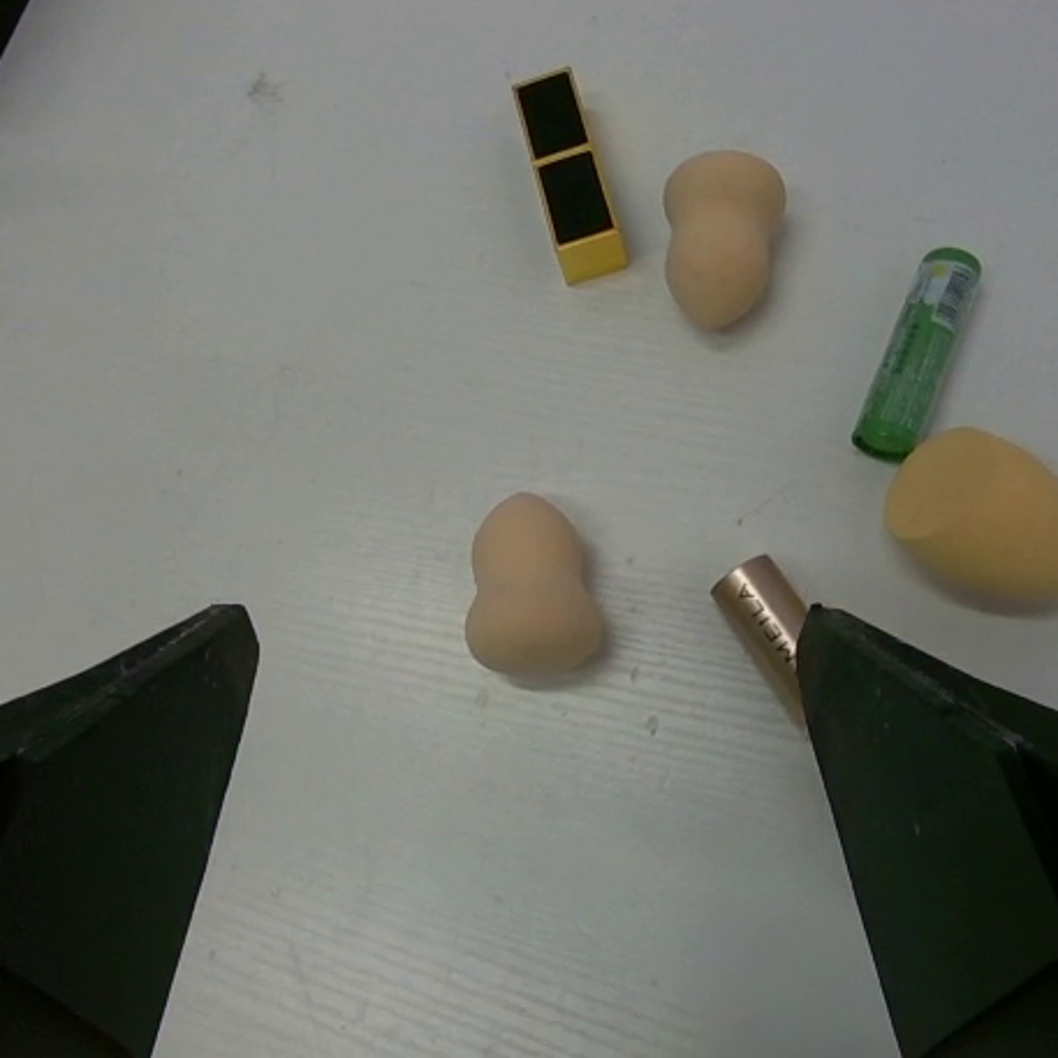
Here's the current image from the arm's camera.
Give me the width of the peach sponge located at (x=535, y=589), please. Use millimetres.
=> 34 millimetres.
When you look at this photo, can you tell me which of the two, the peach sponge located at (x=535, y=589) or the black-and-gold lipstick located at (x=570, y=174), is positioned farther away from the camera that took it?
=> The black-and-gold lipstick.
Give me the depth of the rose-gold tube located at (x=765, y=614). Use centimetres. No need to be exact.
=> 25 centimetres.
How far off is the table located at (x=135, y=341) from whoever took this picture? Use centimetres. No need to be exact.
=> 36 centimetres.
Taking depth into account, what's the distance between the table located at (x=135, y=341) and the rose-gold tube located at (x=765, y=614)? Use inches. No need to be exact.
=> 10 inches.
